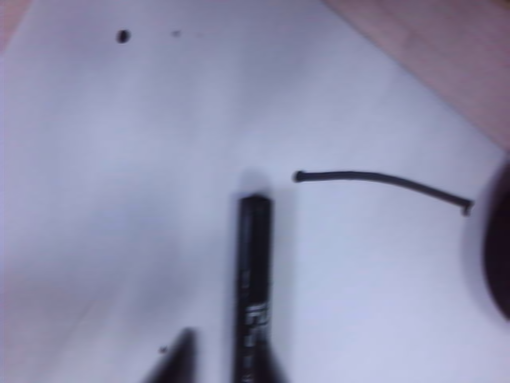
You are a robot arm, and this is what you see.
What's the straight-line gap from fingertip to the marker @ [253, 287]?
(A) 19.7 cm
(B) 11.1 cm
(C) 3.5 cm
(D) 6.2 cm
D
